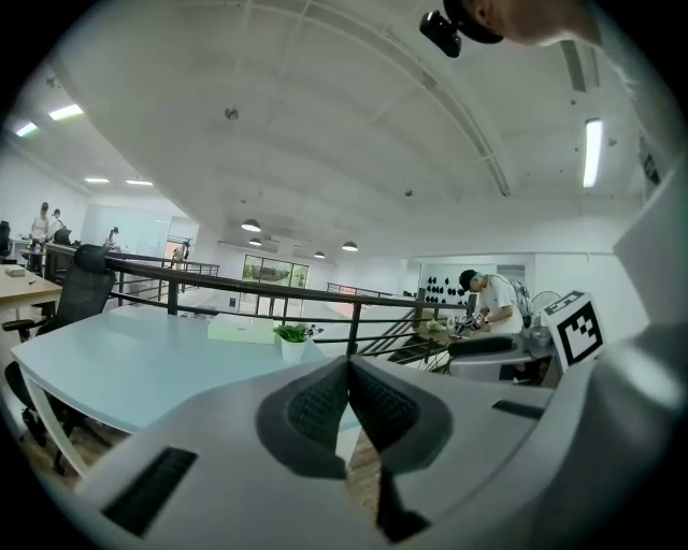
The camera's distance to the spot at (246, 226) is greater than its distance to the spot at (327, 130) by 1.34m.
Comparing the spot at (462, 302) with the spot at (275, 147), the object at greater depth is the spot at (462, 302).
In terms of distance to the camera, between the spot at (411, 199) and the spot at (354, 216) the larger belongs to the spot at (354, 216).
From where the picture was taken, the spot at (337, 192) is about 4.08m away.
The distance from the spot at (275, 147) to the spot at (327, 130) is 1.20m.
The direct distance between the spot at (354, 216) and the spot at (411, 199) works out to 1.99m.
